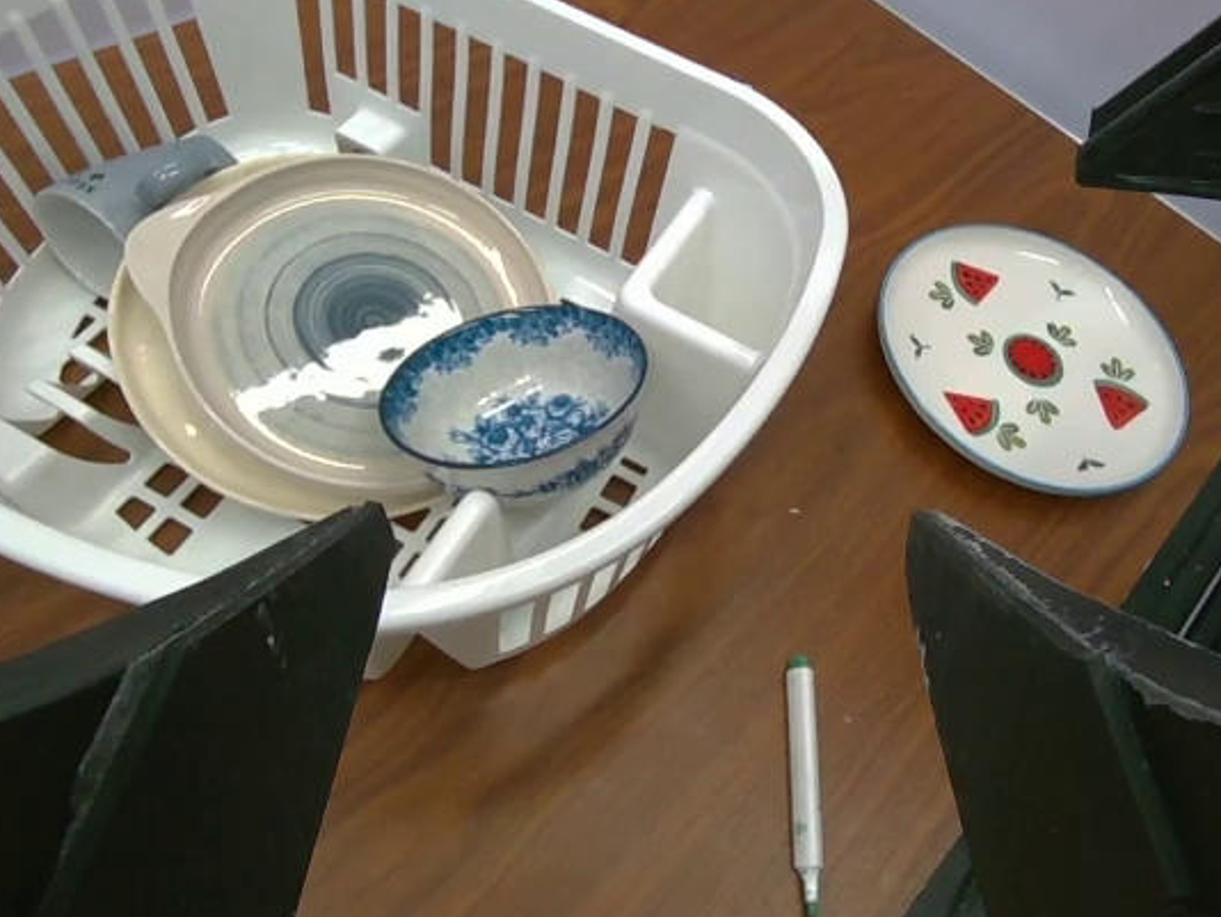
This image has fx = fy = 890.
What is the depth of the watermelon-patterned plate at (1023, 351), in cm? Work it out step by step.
Real size: about 20.6 cm
Edge pixels: (887, 273), (1177, 447)
Size in pixels = sqrt((1177 - 887)^2 + (447 - 273)^2) = 338 px
Depth = focal length * real size / size in pixels = 890 * 20.6 / 338 = 54.2 cm
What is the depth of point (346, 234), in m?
0.466
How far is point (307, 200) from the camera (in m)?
0.462
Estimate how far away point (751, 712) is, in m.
0.424
